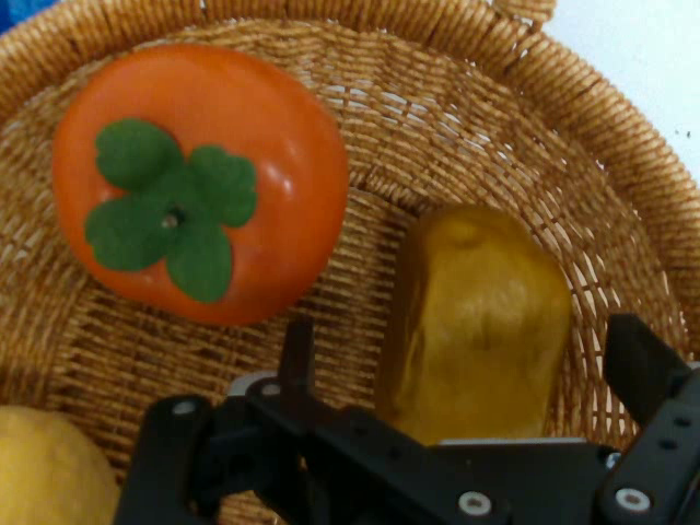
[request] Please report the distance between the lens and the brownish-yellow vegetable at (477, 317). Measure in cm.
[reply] About 19.5 cm.
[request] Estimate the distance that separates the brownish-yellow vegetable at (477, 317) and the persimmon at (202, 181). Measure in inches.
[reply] About 3.4 in.
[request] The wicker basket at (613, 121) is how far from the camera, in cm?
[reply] About 18.8 cm.
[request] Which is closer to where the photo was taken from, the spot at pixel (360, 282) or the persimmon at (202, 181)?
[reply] The persimmon at (202, 181).
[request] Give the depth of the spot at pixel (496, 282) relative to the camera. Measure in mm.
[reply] About 197 mm.
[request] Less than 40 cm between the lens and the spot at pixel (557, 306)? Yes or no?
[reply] Yes.
